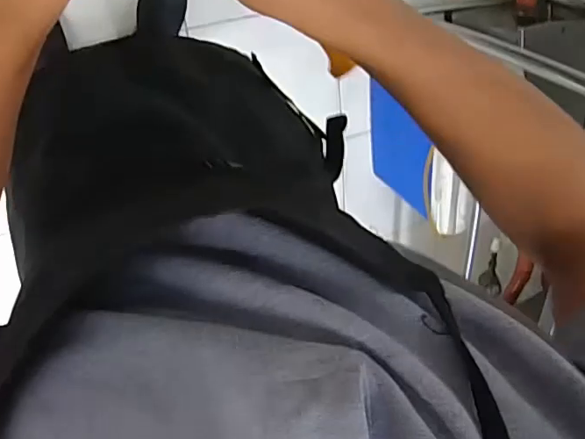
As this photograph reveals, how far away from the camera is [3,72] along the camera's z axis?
0.245m

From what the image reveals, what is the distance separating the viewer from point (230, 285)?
234mm

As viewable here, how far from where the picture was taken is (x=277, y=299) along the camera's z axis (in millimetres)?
222

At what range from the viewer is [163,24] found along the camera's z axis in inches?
45.55

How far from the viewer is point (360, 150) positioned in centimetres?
164.3

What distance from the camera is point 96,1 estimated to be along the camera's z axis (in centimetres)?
110.6

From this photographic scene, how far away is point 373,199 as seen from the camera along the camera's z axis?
1.740 m

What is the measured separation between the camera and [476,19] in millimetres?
1529

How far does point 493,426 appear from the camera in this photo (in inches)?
6.49
